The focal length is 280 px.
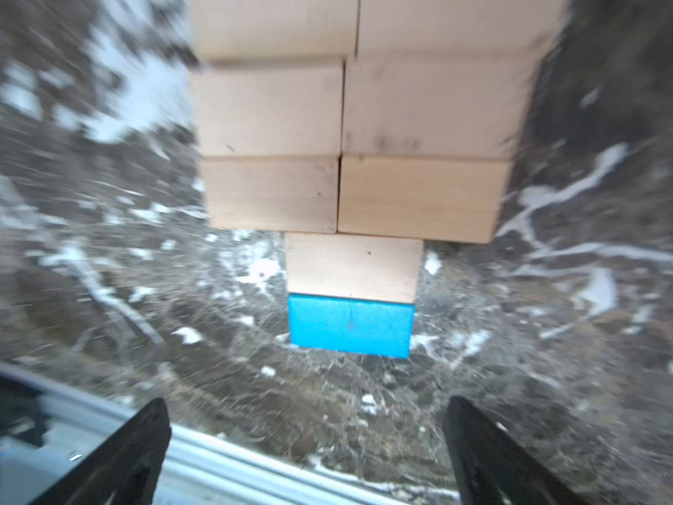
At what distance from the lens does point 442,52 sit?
0.095m

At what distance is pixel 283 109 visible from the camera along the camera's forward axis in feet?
0.341

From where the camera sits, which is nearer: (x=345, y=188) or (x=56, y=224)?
(x=345, y=188)

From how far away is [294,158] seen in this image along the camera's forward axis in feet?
0.363

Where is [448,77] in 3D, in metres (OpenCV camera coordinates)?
(0.036, -0.054, 0.098)

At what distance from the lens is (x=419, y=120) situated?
0.103 meters

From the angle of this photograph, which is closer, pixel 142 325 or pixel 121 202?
pixel 121 202

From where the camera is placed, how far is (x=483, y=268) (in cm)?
13.8

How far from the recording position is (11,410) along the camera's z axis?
0.665ft

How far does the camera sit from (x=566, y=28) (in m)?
0.103

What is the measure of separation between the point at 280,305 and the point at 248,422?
0.101 meters

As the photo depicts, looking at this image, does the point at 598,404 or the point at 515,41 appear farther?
the point at 598,404

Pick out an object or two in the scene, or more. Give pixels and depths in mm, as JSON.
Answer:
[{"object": "blue end block", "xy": [349, 325], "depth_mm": 138}]

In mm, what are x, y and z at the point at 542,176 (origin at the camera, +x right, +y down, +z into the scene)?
(81, -28, 122)

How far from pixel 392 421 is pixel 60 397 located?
0.856 ft

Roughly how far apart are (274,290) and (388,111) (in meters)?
0.097

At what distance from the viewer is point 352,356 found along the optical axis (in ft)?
0.538

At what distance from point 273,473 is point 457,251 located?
0.686ft
